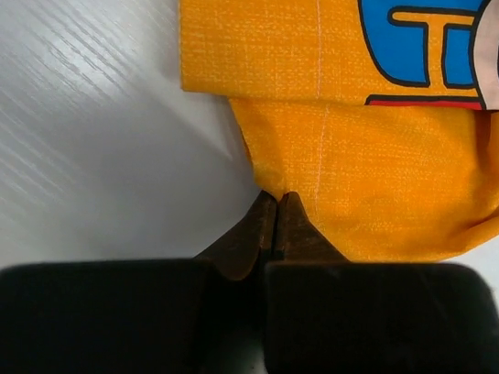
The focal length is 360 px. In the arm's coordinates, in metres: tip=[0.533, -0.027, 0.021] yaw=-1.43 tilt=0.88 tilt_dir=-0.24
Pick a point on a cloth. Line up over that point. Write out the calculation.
Cloth: pixel (399, 73)
Going straight down, the gripper lands at: (281, 198)
Error right in the image ≈ 0.044 m
Error up in the image ≈ 0.050 m
Image right, in the arm's axes = (cos(yaw), sin(yaw)) = (cos(-1.43), sin(-1.43)) = (0.140, -0.990)
Image up, in the arm's axes = (-sin(yaw), cos(yaw)) = (0.990, 0.140)
Move = error right · image right + error up · image up = 0.044 · (0.140, -0.990) + 0.050 · (0.990, 0.140) = (0.056, -0.037) m
New position = tip + move = (0.533, -0.027) + (0.056, -0.037) = (0.589, -0.064) m
Length of the move = √(0.056² + (-0.037)²) = 0.067 m
Already lined up (within 0.02 m)? 0.067 ≥ 0.02, so no
